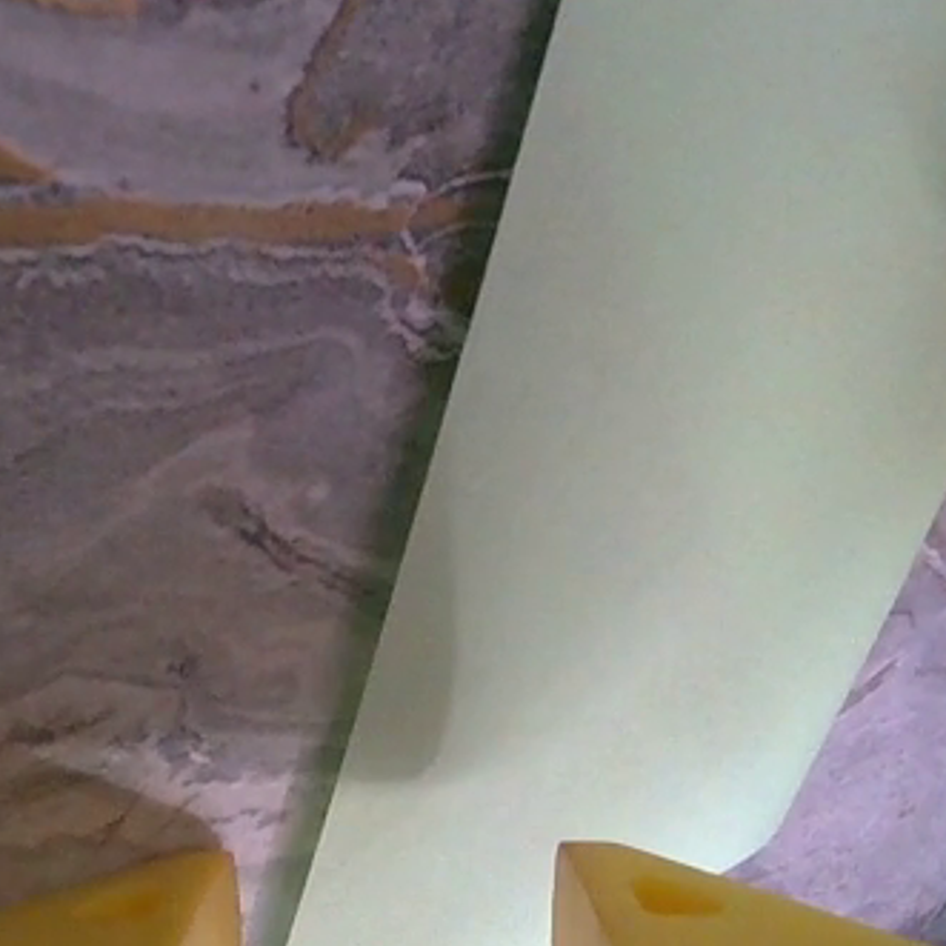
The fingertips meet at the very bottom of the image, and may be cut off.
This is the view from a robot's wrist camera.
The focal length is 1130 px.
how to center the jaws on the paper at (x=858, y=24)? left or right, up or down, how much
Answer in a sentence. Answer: I'd say 35 millimetres to the right and 67 millimetres up.
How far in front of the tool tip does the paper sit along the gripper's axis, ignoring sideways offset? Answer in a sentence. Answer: The paper is 23 millimetres ahead.
